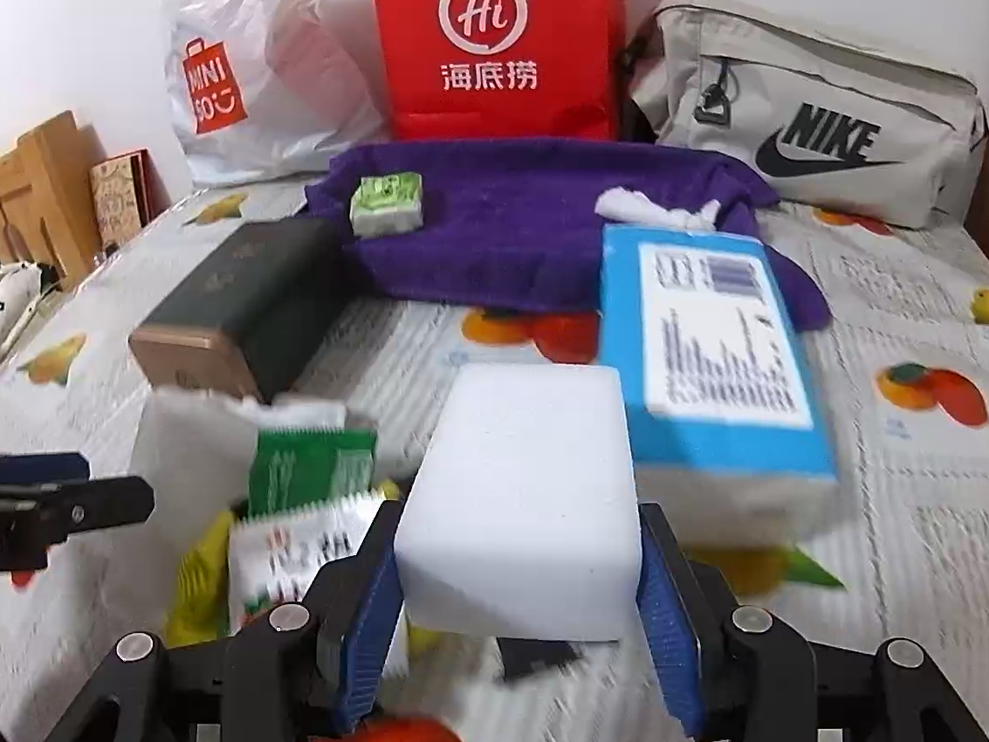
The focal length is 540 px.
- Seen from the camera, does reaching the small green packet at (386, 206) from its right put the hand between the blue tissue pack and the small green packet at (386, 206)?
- yes
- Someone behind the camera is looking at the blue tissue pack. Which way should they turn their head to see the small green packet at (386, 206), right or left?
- left
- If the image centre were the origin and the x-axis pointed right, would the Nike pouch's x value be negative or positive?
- positive
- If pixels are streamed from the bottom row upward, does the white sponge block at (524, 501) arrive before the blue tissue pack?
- yes
